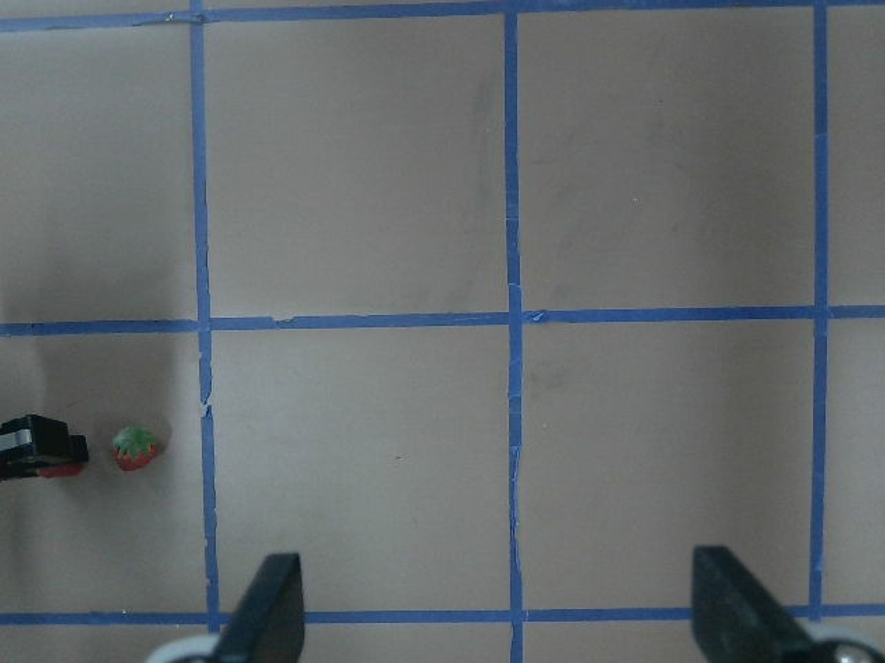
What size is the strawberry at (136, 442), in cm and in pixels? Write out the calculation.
Actual size: about 3.1 cm
Endpoints: (136, 427), (136, 468)
Apparent size = 468 - 427 = 41 px
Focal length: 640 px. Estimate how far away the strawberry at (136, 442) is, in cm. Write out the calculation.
Distance from the camera = focal length * actual size / apparent size = 640 * 3.1 / 41 = 48.4 cm
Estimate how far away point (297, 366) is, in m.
0.506
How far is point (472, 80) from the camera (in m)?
0.493
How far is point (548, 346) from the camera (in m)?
0.502
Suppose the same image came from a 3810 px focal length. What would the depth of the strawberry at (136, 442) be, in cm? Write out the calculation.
Distance from the camera = focal length * actual size / apparent size = 3810 * 3.1 / 41 = 288.1 cm
